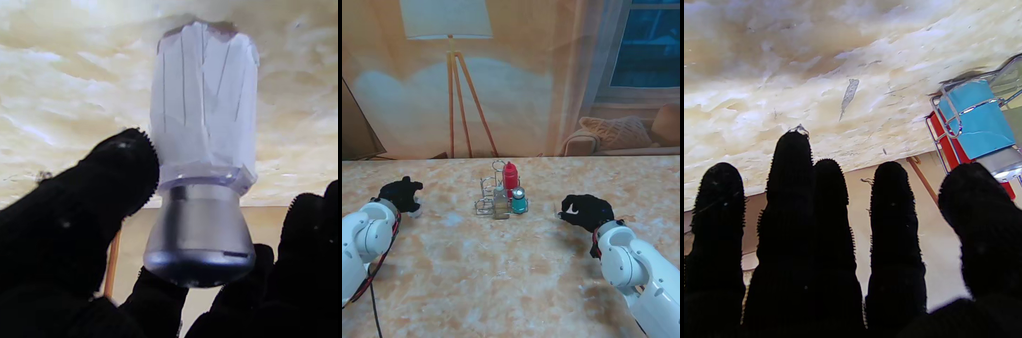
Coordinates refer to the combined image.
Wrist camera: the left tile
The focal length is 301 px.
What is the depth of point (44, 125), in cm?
18.8
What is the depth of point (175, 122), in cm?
10.0
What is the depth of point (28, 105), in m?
0.167
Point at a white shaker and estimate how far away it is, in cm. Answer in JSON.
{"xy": [201, 141], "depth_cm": 9.4}
